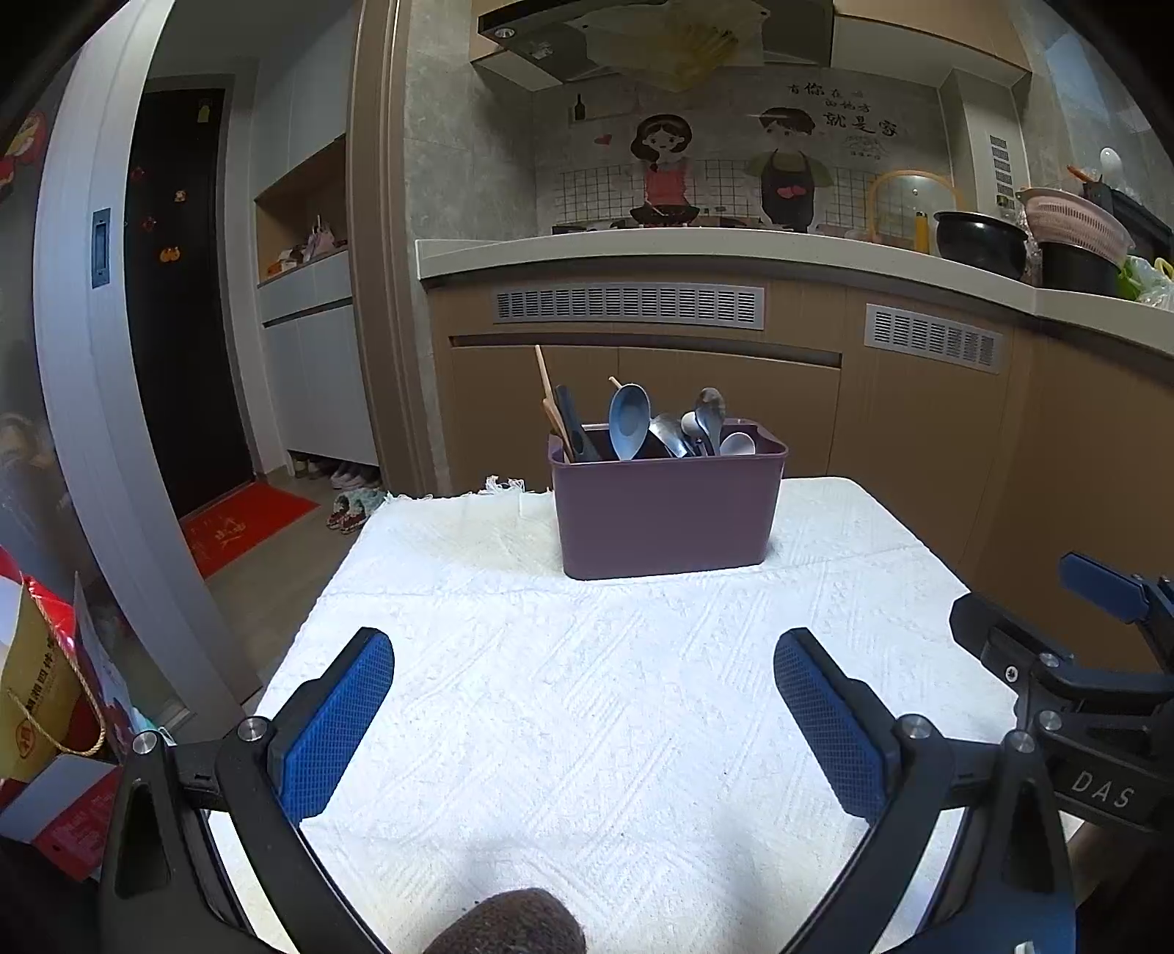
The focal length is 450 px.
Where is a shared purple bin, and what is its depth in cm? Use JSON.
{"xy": [658, 514], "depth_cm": 34.4}
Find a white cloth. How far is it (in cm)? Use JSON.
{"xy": [605, 746], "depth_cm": 22.9}
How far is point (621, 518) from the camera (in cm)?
34.4
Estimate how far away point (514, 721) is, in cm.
24.6
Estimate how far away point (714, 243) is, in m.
0.69
